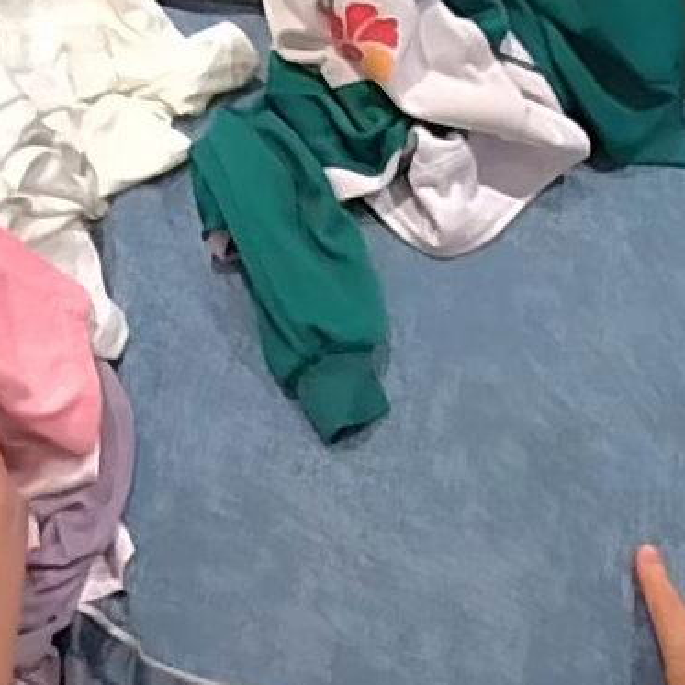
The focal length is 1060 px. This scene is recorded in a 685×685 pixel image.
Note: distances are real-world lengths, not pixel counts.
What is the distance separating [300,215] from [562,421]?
211mm

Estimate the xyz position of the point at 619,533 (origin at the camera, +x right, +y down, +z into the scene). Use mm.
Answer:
(164, 113, 626)

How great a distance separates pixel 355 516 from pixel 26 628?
18.9 cm

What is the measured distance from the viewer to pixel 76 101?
74.4 centimetres

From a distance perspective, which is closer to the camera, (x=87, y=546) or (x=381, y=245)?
(x=87, y=546)

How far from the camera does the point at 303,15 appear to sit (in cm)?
69.1

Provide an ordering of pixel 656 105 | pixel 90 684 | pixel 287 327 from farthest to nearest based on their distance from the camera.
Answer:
1. pixel 656 105
2. pixel 287 327
3. pixel 90 684

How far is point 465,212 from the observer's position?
0.69 m

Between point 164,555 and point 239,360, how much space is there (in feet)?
0.44

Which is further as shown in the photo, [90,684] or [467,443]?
[467,443]

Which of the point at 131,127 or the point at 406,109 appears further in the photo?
the point at 131,127

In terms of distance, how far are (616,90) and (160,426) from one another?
0.37m

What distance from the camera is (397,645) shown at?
597 millimetres

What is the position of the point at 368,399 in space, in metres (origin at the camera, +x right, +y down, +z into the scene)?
(0.016, 0.034, 0.643)

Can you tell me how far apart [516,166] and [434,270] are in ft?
0.35

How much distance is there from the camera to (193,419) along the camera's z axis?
0.66 m

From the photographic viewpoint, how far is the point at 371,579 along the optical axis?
0.61 metres

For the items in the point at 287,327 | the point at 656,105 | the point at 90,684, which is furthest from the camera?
the point at 656,105

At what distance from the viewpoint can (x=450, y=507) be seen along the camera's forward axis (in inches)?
24.59

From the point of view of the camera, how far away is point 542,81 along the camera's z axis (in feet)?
2.27

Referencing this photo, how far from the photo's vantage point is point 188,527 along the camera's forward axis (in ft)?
2.04

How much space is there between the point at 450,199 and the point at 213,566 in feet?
0.91

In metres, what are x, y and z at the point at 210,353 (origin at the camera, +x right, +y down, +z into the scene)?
(-0.084, 0.007, 0.682)
